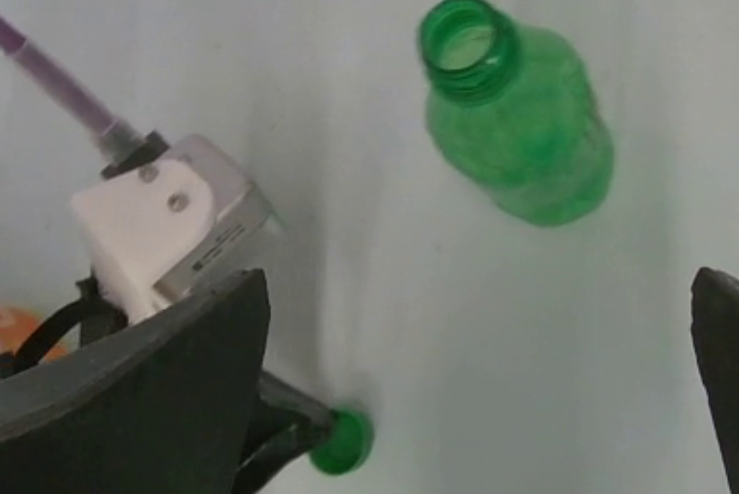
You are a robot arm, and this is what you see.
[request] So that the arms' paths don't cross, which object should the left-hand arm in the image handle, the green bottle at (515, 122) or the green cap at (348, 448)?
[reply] the green cap
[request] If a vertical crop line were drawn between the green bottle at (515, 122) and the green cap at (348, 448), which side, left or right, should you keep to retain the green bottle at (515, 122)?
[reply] right
